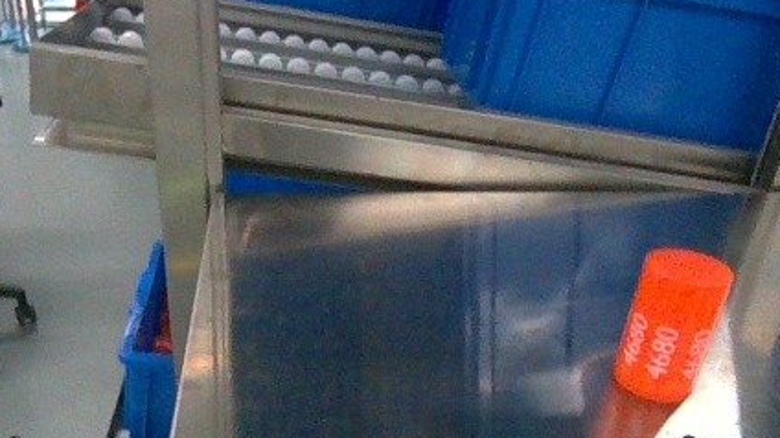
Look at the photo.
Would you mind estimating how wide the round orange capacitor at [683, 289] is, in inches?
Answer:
1.8 inches wide.
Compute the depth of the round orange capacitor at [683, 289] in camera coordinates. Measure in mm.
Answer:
Estimated at 416 millimetres.
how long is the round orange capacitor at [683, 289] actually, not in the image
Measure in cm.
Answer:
Looks like 9.3 centimetres.
